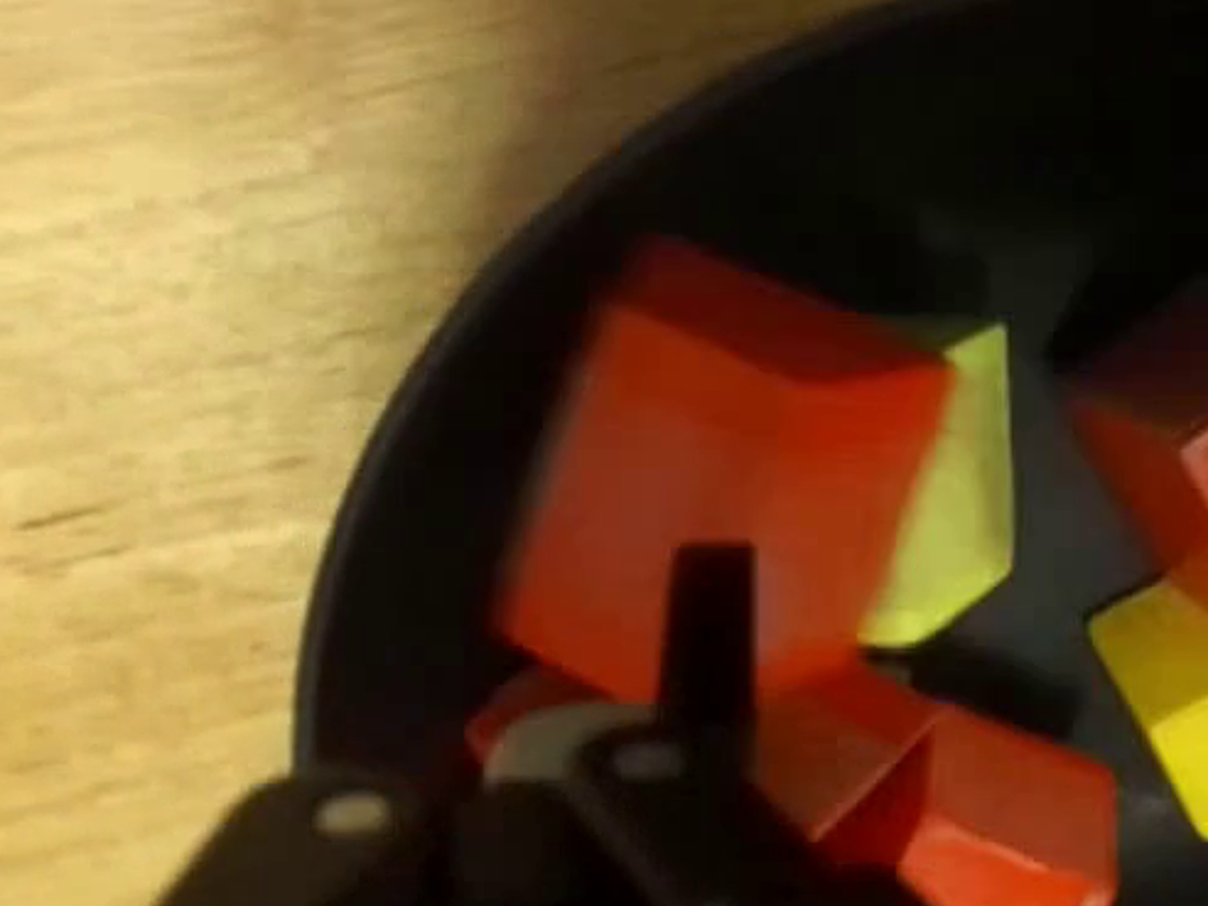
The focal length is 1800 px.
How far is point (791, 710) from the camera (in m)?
0.221
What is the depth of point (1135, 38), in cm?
18.5
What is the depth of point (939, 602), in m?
0.222
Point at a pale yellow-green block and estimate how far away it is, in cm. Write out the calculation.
Pixel: (958, 529)
Edges: (931, 635), (973, 326)
Span in the image = √((973 - 931)² + (635 - 326)²) = 312 px
Physical span ≈ 3.8 cm
Depth = focal length × physical span / span in the image = 1800 × 3.8 / 312 = 21.9 cm
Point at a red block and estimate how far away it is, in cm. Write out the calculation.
Pixel: (750, 411)
Edges: (551, 433), (887, 565)
Span in the image = √((887 - 551)² + (565 - 433)²) = 361 px
Physical span ≈ 4.0 cm
Depth = focal length × physical span / span in the image = 1800 × 4.0 / 361 = 19.9 cm
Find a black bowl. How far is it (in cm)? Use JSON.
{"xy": [1066, 136], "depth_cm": 22.0}
